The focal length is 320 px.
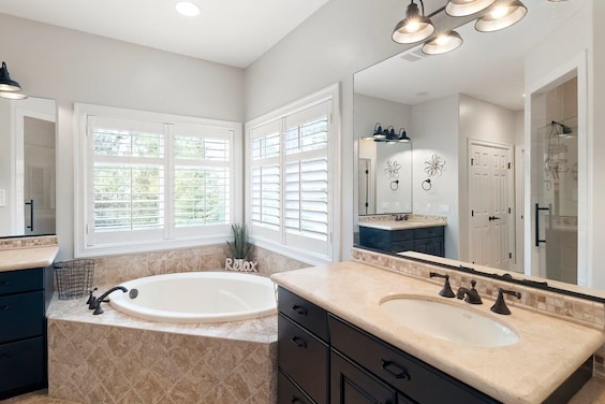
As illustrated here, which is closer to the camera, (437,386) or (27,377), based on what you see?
(437,386)

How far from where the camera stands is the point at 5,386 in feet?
6.56

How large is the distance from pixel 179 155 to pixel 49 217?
1.22m

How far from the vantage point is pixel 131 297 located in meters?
2.56

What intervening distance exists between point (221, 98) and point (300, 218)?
1691 millimetres

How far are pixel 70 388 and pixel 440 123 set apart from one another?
2.85m

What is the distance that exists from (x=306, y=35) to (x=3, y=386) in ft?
10.7

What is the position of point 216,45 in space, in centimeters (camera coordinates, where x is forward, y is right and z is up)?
(295, -82, 148)

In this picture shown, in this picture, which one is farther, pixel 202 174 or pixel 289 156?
pixel 202 174

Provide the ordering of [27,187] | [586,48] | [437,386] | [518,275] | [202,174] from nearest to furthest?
1. [437,386]
2. [586,48]
3. [518,275]
4. [27,187]
5. [202,174]

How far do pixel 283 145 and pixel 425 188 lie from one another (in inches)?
56.5

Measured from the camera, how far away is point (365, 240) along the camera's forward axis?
2110mm

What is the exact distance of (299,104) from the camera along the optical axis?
2606 mm

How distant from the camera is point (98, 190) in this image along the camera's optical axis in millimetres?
2768

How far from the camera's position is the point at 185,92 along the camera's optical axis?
3.16 metres

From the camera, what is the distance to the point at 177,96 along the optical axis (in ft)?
10.3

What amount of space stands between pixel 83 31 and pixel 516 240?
3509mm

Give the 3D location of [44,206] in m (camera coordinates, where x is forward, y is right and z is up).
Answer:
(2.55, -2.16, -0.04)

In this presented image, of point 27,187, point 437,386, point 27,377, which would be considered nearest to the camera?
point 437,386

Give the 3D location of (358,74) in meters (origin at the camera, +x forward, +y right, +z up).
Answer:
(2.08, 0.37, 0.83)

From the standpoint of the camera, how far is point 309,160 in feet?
8.38

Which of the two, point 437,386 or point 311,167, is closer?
point 437,386

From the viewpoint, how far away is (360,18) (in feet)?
6.73
